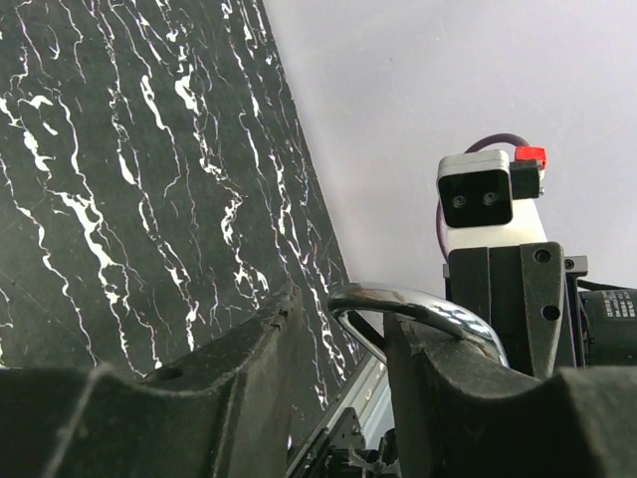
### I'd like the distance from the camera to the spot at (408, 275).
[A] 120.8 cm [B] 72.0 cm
[B] 72.0 cm

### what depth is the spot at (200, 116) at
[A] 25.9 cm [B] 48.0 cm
[B] 48.0 cm

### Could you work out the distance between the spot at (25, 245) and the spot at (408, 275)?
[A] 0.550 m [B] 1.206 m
[A] 0.550 m

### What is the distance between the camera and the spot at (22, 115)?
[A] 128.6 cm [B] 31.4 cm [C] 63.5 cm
[B] 31.4 cm

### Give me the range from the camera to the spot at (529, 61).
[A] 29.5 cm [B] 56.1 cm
[B] 56.1 cm

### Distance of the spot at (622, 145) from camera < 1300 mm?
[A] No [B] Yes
[B] Yes

